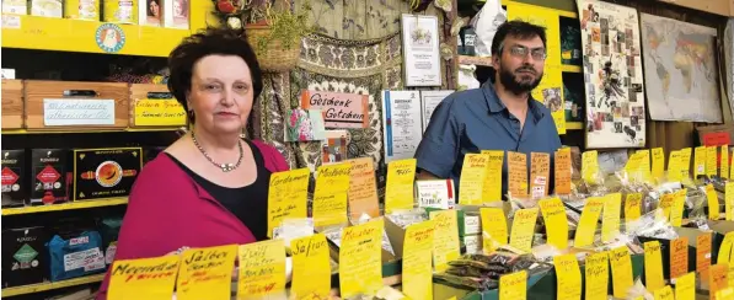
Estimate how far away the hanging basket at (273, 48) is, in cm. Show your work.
Edges: (248, 40), (300, 40)
True span ≈ 24.1 cm
Apparent span = 300 - 248 = 52 px
Focal length ≈ 630 px
Depth = focal length · true span / apparent span = 630 · 24.1 / 52 = 292.0 cm
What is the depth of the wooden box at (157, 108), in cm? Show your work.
Edges: (129, 112), (185, 112)
True span ≈ 26.4 cm
Apparent span = 185 - 129 = 56 px
Depth = focal length · true span / apparent span = 630 · 26.4 / 56 = 297.0 cm
